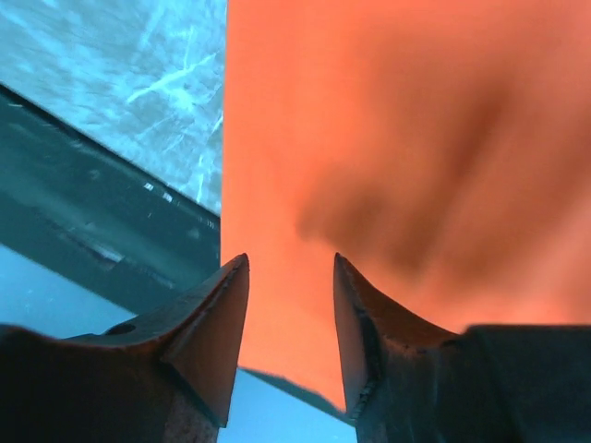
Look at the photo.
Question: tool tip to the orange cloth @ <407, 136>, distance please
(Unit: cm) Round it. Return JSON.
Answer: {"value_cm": 7}

